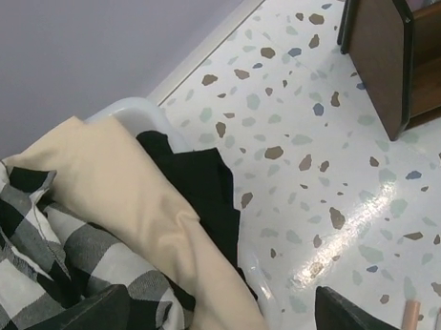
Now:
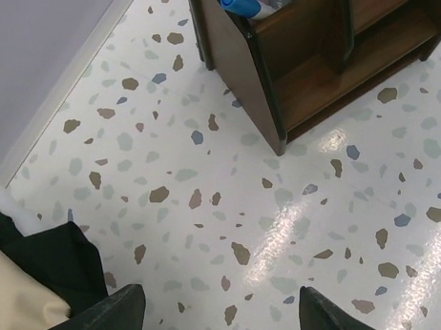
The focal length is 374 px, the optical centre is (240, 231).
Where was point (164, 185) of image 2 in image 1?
[280, 145]
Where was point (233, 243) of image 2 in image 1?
[331, 208]
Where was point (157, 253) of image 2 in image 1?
[262, 202]
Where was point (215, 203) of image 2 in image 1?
[322, 170]
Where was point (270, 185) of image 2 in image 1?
[377, 164]
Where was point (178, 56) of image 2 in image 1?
[316, 36]
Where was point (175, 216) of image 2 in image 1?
[284, 173]
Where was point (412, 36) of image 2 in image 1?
out of view
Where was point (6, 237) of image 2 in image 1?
[158, 152]
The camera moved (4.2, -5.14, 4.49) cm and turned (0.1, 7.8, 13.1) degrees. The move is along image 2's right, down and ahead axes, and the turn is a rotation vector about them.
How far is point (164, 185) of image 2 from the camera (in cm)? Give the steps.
Match in image 1: (280, 145)
Lens distortion: small
With the camera's turn undone = (280, 145) rotated by (-0.1, -7.8, -13.1) degrees = (209, 145)
Parallax in x = 209 - 164 = 45 px
Pixels from centre = 209 - 240 = -31 px
Depth = (focal length · move right - pixels from centre · move ahead) / parallax = (374 · 4.2 - (-31) · 4.49) / 45 = (1570.8 - (-139.19)) / 45 = 1709.99 / 45 = 38.0 cm
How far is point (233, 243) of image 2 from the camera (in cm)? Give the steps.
Match in image 1: (331, 208)
Lens distortion: small
With the camera's turn undone = (331, 208) rotated by (-0.1, -7.8, -13.1) degrees = (272, 195)
Parallax in y = 195 - 243 = -48 px
Pixels from centre = 195 - 231 = -36 px
Depth = (focal length · move down - pixels from centre · move ahead) / parallax = (374 · (-5.14) - (-36) · 4.49) / (-48) = (-1922.36 - (-161.64)) / (-48) = -1760.72 / (-48) = 36.7 cm
